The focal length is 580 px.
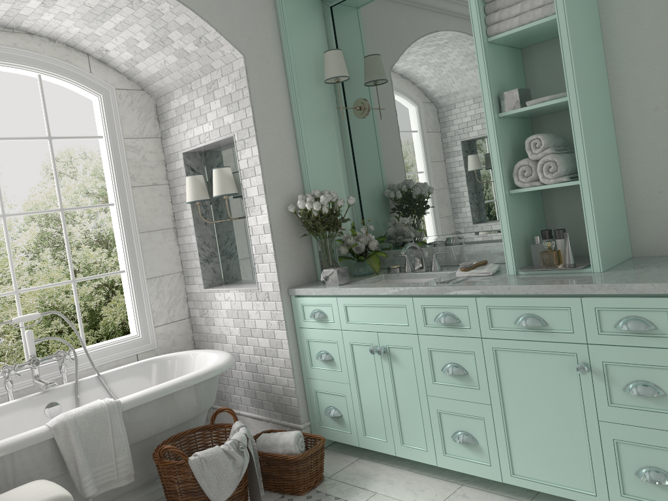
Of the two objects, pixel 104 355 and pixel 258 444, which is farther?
pixel 104 355

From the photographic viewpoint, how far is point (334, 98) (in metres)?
4.39

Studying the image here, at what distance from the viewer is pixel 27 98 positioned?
885cm

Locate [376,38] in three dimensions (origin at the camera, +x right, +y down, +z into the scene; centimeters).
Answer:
(30, -132, 409)

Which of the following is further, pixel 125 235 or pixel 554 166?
pixel 125 235

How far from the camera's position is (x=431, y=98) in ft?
12.6

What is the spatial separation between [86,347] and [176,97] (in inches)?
78.7

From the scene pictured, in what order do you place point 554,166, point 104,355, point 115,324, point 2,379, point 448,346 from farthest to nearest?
point 115,324 → point 104,355 → point 2,379 → point 448,346 → point 554,166

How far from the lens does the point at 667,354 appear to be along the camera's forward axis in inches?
93.1

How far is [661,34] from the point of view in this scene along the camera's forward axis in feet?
9.39

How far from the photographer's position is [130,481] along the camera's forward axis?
3.14 metres

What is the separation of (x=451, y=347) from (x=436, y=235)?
103 centimetres

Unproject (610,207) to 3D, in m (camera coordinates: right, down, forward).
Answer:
(1.40, -0.10, 2.92)

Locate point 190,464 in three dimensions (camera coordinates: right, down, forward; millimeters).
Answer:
(-729, 1209, 2928)

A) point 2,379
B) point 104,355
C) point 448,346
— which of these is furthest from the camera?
point 104,355

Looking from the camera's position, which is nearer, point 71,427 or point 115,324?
point 71,427

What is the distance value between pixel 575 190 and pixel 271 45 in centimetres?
224

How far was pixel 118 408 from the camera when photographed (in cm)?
316

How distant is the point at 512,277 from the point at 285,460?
5.52ft

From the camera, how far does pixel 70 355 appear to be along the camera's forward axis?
13.4 feet

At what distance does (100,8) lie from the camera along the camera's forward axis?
12.2ft

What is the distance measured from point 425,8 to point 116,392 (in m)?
3.32

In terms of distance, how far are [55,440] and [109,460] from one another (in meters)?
0.31
